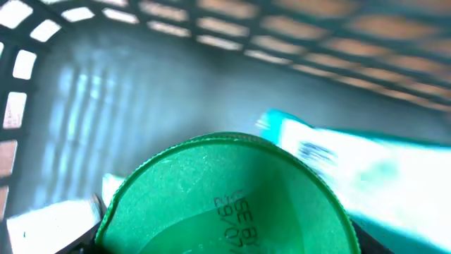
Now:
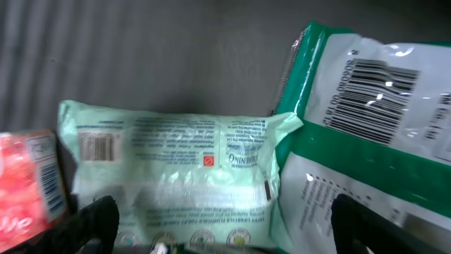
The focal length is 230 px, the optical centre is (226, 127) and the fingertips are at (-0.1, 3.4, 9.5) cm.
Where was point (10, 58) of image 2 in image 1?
[70, 148]
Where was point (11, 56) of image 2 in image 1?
[70, 147]
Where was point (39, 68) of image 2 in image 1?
[88, 152]
